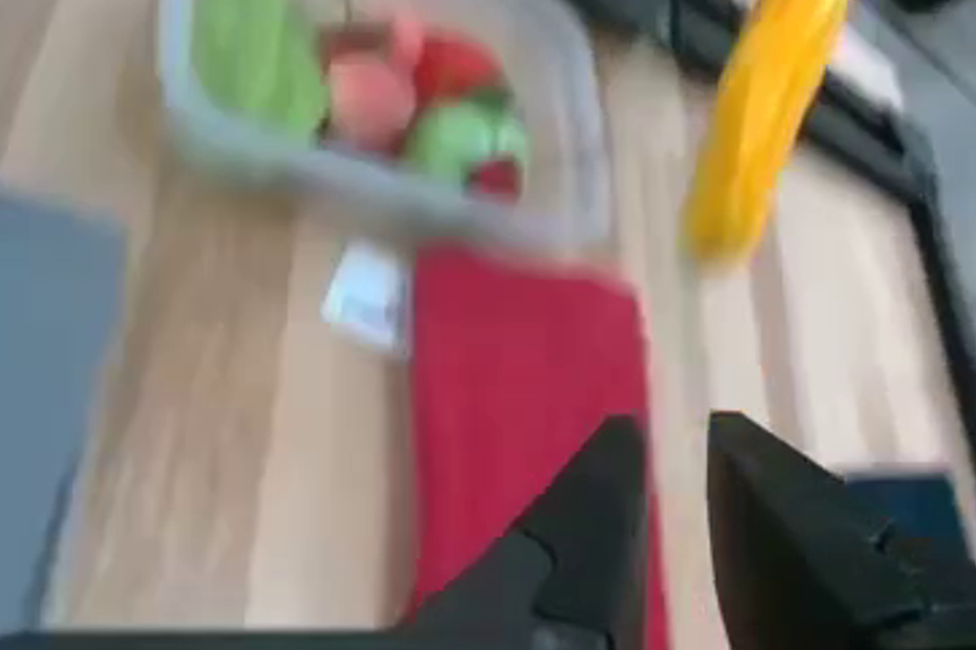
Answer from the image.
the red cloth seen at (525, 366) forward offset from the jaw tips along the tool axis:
20.9 centimetres
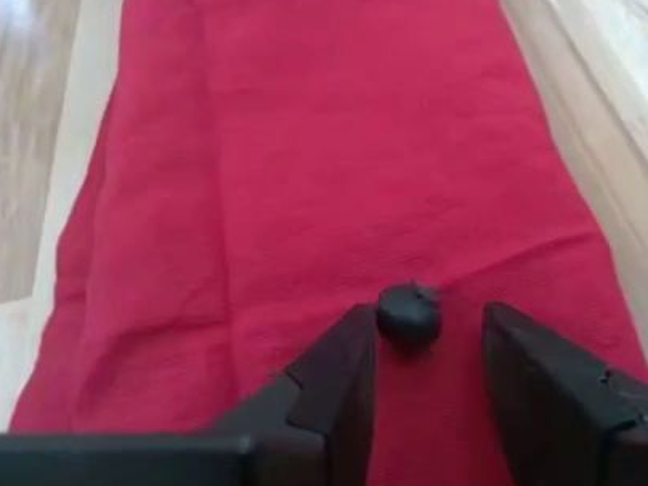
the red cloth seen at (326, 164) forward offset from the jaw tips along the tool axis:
3.6 centimetres
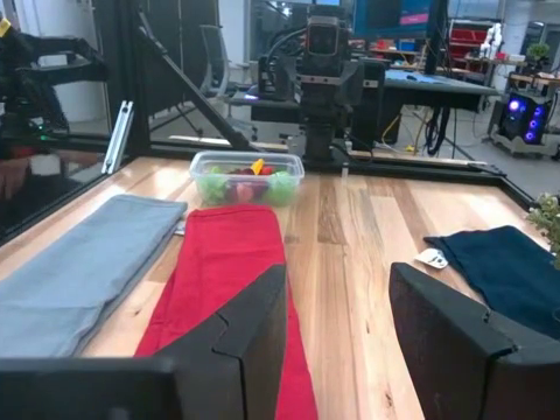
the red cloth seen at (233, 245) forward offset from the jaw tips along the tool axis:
31.0 centimetres
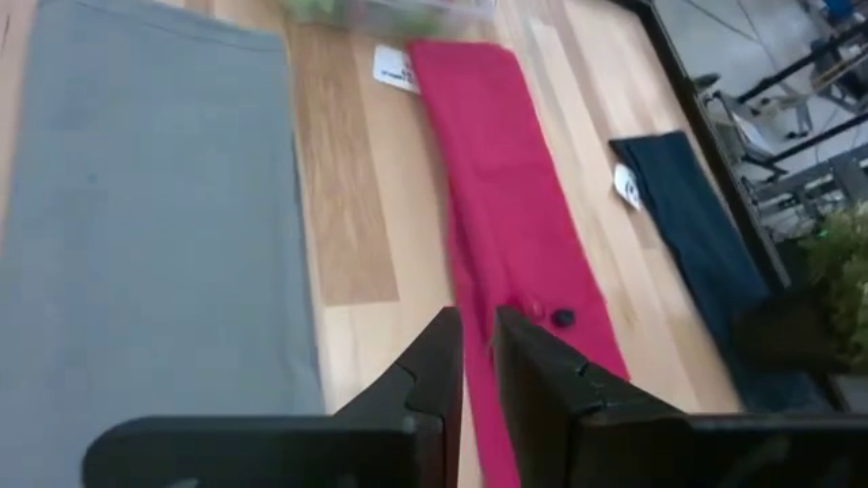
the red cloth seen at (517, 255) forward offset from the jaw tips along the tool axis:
19.4 centimetres
